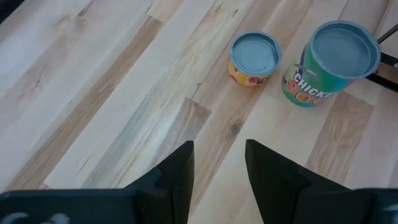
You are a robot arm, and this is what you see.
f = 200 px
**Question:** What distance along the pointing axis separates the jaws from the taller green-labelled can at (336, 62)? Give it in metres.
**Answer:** Still 0.105 metres.

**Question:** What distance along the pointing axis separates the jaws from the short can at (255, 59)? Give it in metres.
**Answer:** Still 0.166 metres.

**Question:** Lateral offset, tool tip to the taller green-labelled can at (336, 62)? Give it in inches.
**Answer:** About 4.8 inches to the right, I think.

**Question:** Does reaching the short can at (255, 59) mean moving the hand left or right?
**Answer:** It's right for the short can at (255, 59).

